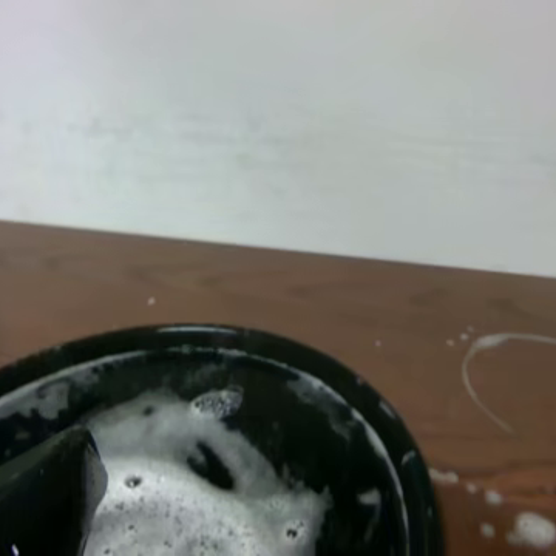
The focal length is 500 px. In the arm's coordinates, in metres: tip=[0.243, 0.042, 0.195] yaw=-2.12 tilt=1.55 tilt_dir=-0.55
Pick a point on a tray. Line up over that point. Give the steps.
Tray: pixel (405, 465)
Going straight down, the gripper lands: below the image
Offset right in the image ≈ 0.055 m
Offset up in the image ≈ 0.172 m
Image right, in the arm's axes = (cos(yaw), sin(yaw)) = (cos(-2.12), sin(-2.12)) = (-0.522, -0.853)
Image up, in the arm's axes = (-sin(yaw), cos(yaw)) = (0.853, -0.522)
Move = offset right * image right + offset up * image up = 0.055 * (-0.522, -0.853) + 0.172 * (0.853, -0.522) = (0.118, -0.137) m
New position = tip + move = (0.243, 0.042) + (0.118, -0.137) = (0.361, -0.095) m
Length of the move = sqrt(0.118^2 + (-0.137)^2) = 0.181 m
Already lined up (within 0.02 m)? 0.181 >= 0.02, so no
